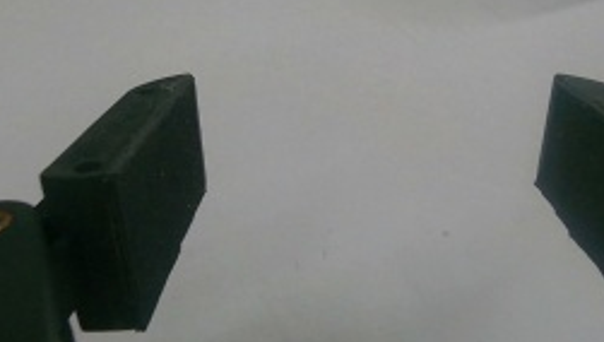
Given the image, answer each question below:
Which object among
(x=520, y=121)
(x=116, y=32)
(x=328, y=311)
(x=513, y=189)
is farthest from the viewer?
(x=116, y=32)

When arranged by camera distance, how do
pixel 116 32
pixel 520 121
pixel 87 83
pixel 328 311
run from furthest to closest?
pixel 116 32 → pixel 87 83 → pixel 520 121 → pixel 328 311

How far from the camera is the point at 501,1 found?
29.1cm

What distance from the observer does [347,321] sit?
15.5 cm

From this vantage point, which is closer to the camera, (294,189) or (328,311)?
(328,311)

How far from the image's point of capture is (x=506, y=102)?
22.6 centimetres

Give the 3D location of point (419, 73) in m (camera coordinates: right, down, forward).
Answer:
(0.056, -0.046, 0.242)

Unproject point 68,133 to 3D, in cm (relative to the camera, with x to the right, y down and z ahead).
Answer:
(-9.1, -1.5, 21.4)

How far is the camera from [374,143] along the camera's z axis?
0.684 feet

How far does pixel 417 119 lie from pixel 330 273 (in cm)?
8.5

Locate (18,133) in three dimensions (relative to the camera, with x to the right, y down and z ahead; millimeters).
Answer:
(-111, -15, 214)

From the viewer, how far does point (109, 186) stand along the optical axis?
7.6 cm

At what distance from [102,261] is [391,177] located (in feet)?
0.430

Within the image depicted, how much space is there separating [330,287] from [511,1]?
0.218 m

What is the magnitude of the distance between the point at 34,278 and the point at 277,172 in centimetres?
13.4

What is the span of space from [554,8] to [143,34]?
22.7 centimetres

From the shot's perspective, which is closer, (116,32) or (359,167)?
(359,167)

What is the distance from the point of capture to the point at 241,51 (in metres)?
0.254

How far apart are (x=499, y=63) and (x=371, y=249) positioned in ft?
0.430

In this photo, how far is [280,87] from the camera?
9.24 inches

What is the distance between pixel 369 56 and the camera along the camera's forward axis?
252 mm

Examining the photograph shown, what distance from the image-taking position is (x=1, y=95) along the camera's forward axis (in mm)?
232

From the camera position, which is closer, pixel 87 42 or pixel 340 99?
pixel 340 99
